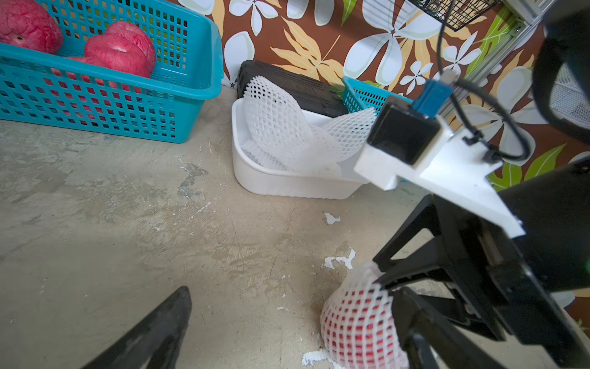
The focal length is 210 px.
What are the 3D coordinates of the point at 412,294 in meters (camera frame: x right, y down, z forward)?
(0.049, 0.043, 0.085)

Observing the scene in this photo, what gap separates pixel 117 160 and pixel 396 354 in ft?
1.17

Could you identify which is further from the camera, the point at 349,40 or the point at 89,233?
the point at 349,40

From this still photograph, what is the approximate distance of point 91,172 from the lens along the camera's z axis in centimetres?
24.0

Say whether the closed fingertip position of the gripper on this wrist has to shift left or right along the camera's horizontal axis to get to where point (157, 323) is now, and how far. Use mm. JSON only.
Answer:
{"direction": "left", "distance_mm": 47}

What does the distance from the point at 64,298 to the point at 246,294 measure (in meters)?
0.15

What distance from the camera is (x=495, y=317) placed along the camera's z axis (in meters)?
0.12

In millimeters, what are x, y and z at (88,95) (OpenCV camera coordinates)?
(-220, -87, 222)

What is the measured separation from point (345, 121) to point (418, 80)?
0.45m

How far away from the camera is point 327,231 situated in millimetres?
325

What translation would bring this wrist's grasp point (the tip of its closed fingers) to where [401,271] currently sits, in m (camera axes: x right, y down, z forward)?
(0.075, 0.008, 0.050)

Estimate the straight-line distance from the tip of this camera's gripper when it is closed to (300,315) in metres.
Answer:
0.17

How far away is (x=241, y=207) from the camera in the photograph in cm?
29.1

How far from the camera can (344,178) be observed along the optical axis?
1.006 feet

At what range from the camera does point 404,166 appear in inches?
4.47

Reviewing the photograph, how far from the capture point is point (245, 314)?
0.21 meters

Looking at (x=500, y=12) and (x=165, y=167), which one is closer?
(x=165, y=167)

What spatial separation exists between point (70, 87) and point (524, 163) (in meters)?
0.94

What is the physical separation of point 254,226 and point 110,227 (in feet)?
0.50

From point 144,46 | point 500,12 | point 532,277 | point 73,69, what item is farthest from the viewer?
point 500,12

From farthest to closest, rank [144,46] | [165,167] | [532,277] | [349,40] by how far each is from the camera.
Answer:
[349,40]
[144,46]
[165,167]
[532,277]

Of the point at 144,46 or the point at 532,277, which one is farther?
the point at 144,46

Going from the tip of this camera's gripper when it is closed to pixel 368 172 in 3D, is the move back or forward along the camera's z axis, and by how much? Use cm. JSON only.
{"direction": "forward", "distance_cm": 2.9}

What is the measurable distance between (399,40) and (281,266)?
1.948ft

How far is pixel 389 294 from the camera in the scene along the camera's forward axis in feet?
0.54

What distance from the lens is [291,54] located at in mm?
493

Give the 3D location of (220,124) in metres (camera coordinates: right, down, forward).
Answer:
(-0.134, -0.099, 0.379)
